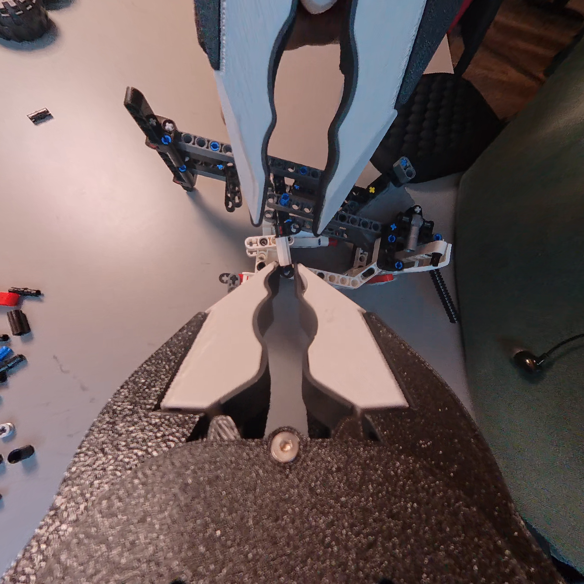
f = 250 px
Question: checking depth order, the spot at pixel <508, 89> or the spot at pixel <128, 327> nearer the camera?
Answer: The spot at pixel <128, 327>

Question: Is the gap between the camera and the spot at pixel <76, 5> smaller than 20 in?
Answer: Yes

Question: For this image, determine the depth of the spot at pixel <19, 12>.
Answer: About 8 in

